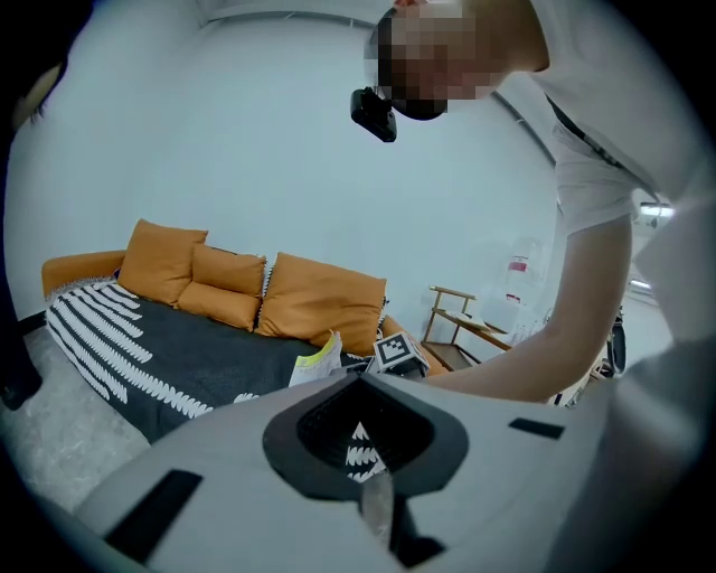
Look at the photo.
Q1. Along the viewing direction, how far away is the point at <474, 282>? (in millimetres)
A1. 1059 millimetres.

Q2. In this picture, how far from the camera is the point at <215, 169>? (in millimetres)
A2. 655 millimetres.

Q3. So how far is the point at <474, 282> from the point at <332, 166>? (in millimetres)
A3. 1187 millimetres.

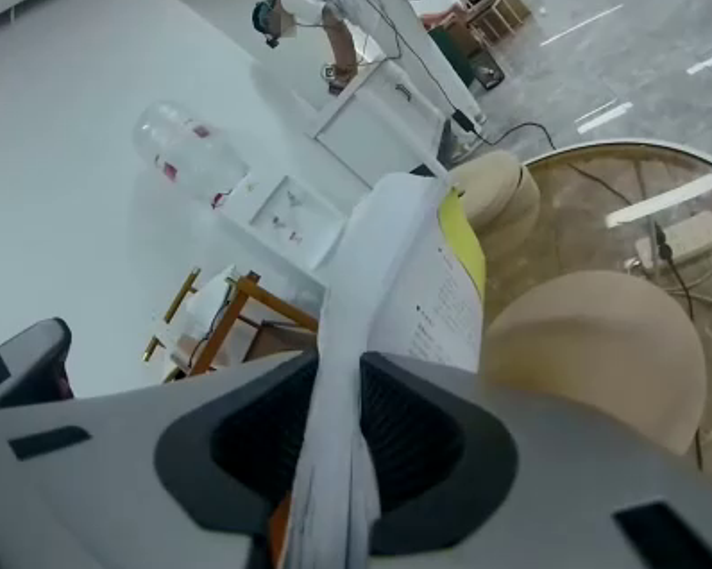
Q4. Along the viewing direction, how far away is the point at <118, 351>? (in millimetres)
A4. 841 millimetres.

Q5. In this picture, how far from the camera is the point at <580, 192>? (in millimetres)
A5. 344 millimetres.

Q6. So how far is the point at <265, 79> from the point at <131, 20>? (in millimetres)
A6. 972 millimetres.

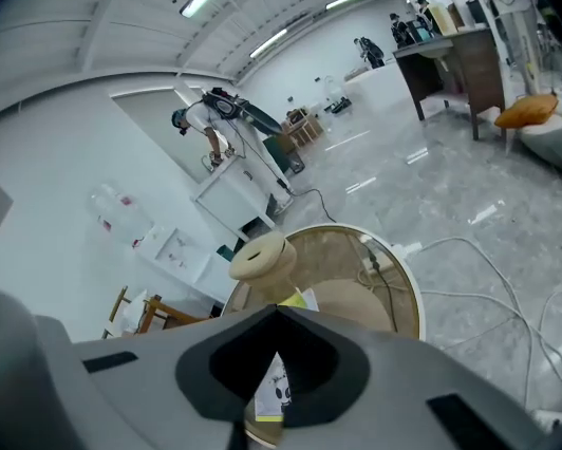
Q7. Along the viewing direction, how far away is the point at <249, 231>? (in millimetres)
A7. 1971 millimetres.

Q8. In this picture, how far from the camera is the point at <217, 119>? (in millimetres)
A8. 1247 millimetres.

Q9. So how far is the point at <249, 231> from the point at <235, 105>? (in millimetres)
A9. 1385 millimetres.

